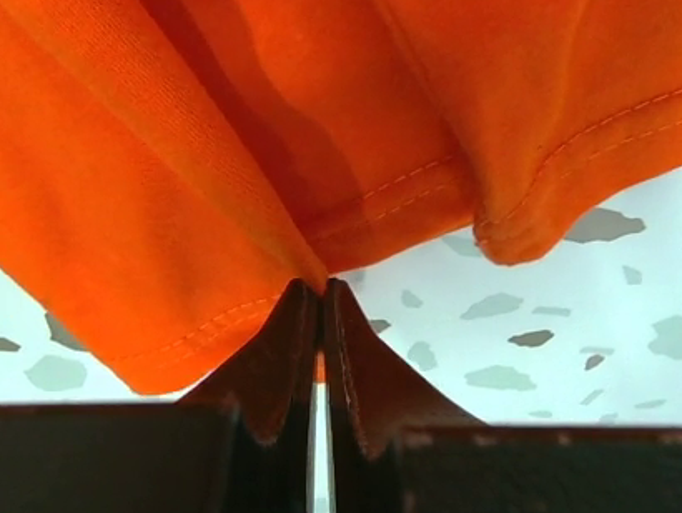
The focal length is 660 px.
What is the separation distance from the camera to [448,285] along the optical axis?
175mm

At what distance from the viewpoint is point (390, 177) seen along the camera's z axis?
5.47 inches

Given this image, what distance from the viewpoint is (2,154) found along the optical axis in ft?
0.432

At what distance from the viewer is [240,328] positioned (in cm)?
16.6

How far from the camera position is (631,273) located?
173mm

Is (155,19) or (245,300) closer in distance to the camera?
(155,19)

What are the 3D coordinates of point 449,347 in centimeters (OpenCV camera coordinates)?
(3.2, 2.7, 19.8)

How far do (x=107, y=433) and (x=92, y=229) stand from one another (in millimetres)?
121

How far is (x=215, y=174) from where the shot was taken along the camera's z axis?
11.6cm

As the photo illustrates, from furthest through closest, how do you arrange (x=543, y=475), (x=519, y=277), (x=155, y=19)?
(x=519, y=277), (x=155, y=19), (x=543, y=475)

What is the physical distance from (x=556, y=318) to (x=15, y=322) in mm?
154

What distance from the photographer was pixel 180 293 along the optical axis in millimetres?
159

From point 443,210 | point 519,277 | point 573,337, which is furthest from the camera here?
point 573,337

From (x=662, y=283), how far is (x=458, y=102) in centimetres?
9.8

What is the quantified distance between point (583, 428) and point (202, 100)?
0.092 m

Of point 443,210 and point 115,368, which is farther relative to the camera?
point 115,368

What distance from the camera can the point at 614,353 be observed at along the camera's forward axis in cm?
20.2

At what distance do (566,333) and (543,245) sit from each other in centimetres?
6.8

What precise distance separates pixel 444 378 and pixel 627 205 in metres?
0.084

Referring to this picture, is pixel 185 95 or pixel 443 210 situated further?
pixel 443 210

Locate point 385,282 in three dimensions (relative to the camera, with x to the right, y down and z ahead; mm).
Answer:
(12, 7, 174)

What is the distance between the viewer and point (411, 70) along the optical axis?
117 mm

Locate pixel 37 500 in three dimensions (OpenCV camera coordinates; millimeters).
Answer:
(-14, 12, 31)
